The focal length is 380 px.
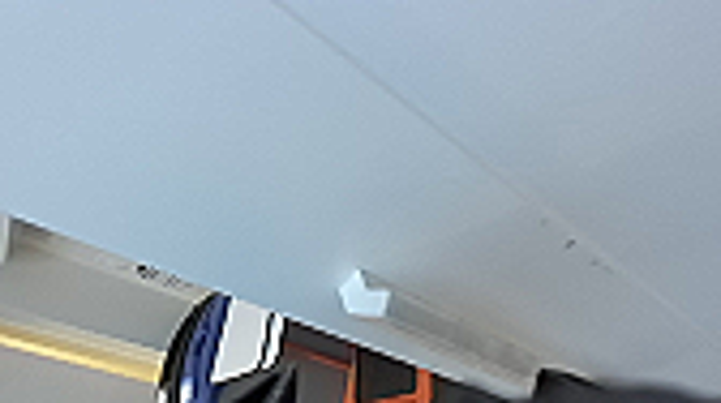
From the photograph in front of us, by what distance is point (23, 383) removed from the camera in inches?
68.63

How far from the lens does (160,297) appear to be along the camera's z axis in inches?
70.83

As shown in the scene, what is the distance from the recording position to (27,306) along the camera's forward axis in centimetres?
158.1

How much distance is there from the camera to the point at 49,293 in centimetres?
162.0

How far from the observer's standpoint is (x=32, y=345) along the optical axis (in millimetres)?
1724

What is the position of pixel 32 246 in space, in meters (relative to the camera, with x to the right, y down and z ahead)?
(-1.399, 0.183, 1.634)

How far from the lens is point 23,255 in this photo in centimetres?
161.3

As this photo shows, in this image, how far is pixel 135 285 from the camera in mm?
1769

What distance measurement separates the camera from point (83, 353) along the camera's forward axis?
1.781 meters

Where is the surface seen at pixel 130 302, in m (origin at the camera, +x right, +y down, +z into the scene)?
(-1.025, 0.455, 1.742)
